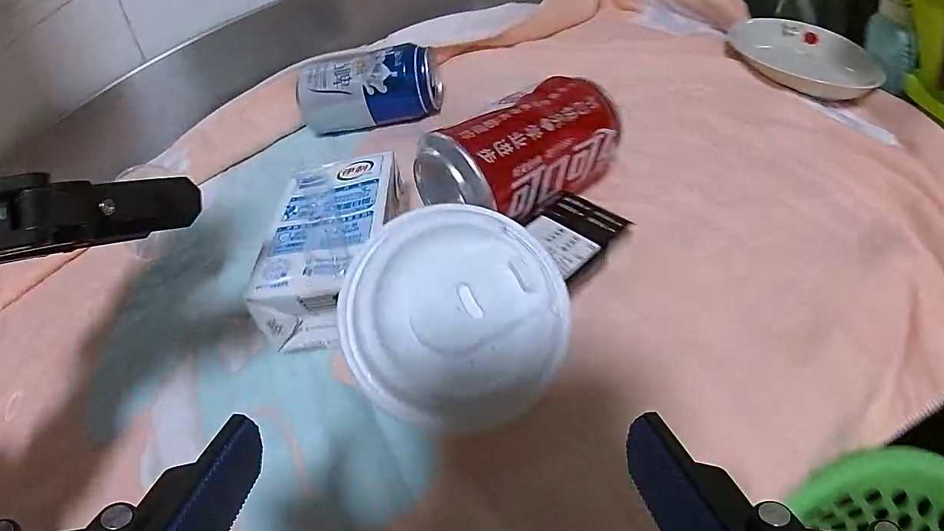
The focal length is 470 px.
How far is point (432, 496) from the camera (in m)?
0.163
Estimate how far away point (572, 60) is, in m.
0.402
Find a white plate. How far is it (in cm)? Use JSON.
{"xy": [809, 59], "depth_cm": 34.5}
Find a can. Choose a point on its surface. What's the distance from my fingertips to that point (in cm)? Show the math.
Where the fingertips would meet: pixel (443, 417), depth: about 12.9 cm
Can: pixel (511, 155), depth: about 21.2 cm
Ahead = object depth - fingertip depth = 21.2 - 12.9 = 8.3 cm
Right of the fingertips: about 3.3 cm
Down from the fingertips: about -9.8 cm
Total distance = sqrt(ahead^2 + right^2 + down^2) = sqrt(8.3^2 + 3.3^2 + (-9.8)^2) = 13.3 cm
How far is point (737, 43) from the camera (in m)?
0.359
